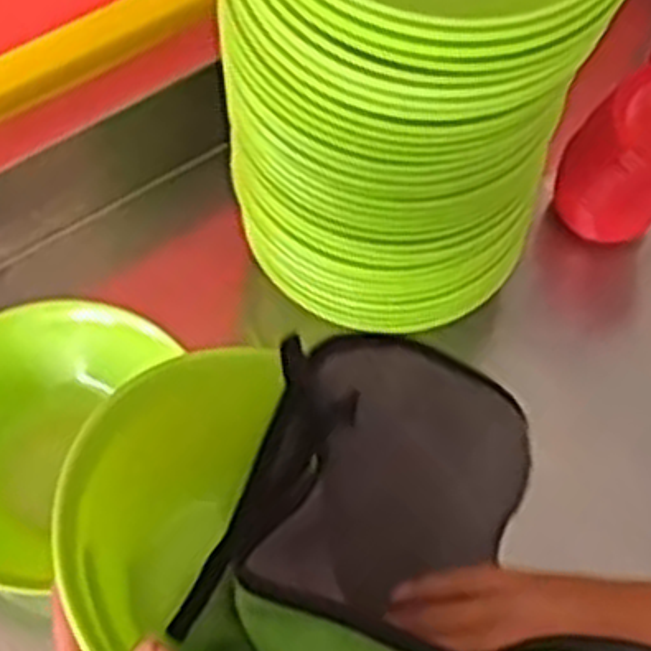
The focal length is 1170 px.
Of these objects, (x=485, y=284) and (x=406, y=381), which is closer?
(x=406, y=381)

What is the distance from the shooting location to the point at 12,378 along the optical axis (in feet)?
2.215

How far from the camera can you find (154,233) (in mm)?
825

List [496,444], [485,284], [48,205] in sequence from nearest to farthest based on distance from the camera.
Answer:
[496,444]
[485,284]
[48,205]

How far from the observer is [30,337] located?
0.683 metres

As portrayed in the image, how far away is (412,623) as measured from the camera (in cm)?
44.0

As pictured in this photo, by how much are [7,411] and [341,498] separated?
27.1 cm

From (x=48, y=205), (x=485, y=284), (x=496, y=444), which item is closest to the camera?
(x=496, y=444)

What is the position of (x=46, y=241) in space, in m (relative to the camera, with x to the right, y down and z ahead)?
(-0.188, -0.056, 0.802)

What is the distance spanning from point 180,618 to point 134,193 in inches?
16.57

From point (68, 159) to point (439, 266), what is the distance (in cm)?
28.6

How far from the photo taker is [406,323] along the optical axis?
27.39 inches

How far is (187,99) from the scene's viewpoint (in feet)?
2.608

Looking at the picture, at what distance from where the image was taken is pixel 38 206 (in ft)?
2.600

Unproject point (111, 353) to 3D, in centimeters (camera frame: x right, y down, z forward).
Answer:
(-12.6, 1.7, 69.1)

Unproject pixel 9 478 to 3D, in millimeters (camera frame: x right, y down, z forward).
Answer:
(-178, 86, 659)

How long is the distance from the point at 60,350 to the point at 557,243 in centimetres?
35.3

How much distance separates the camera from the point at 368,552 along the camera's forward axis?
0.470m

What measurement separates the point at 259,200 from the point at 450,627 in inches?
11.42

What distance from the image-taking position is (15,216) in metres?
0.788

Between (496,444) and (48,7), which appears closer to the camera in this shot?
(496,444)

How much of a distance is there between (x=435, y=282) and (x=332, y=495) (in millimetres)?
219
